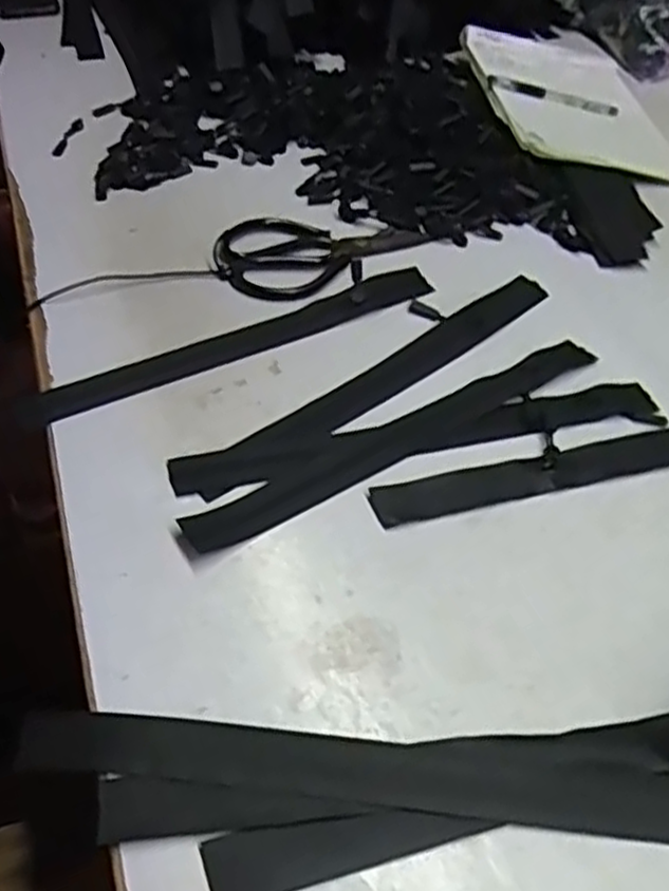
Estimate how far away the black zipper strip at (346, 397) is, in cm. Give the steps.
Opposite edges: (174, 492), (545, 296)
Real size: about 30.8 cm
Size in pixels = sqrt((545 - 174)^2 + (492 - 296)^2) = 420 px
Focal length: about 790 px
Depth = focal length * real size / size in pixels = 790 * 30.8 / 420 = 57.9 cm
